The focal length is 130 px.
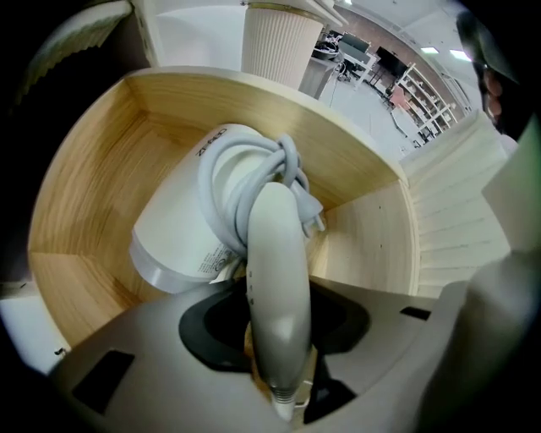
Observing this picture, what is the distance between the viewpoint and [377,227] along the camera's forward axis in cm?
8.4

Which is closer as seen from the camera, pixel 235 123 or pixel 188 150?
pixel 235 123

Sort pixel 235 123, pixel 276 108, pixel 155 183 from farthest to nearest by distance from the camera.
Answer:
pixel 155 183 > pixel 235 123 > pixel 276 108

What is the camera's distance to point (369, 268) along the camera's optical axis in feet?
0.279

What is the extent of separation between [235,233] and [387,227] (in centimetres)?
10.9

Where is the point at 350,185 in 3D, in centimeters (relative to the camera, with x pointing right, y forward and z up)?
(6.7, 9.6, 2.5)

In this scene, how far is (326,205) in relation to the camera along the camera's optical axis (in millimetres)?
140

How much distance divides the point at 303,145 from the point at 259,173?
38mm

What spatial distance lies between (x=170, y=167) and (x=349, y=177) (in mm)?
192

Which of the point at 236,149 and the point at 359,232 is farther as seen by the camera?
the point at 359,232

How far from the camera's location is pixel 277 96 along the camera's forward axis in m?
0.056

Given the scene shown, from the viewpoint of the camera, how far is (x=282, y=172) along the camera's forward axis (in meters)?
0.087

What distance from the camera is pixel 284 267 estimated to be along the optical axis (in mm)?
62

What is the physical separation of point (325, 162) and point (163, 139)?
0.199 metres

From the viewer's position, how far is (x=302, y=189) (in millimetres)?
94

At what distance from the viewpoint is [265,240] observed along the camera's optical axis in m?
0.066

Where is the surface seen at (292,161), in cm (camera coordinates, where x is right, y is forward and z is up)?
(1.5, 8.0, 3.6)

